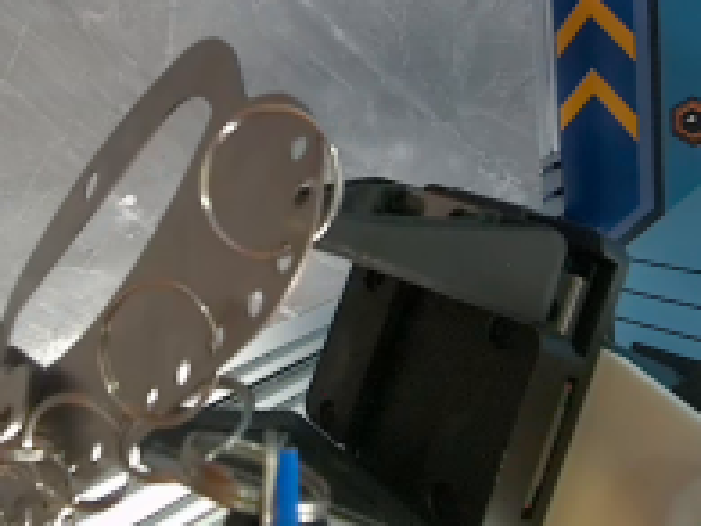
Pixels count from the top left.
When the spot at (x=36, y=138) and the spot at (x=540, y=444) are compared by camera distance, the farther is the spot at (x=36, y=138).
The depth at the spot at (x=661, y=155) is 75.8 cm.
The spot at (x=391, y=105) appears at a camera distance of 58.0 cm.
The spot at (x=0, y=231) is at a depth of 38.4 cm.
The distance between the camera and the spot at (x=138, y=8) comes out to 41.5 cm.
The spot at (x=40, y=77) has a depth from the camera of 38.1 cm.
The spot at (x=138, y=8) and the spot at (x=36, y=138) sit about 10.5 cm from each other.
